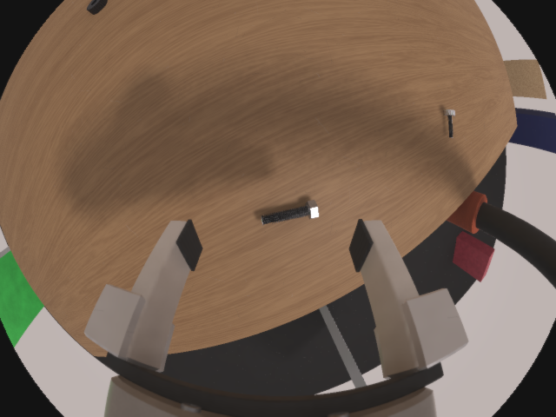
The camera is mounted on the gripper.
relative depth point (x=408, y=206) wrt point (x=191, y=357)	-126 cm
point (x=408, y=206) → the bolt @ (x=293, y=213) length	16 cm
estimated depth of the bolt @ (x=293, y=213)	16 cm
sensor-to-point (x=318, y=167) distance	16 cm
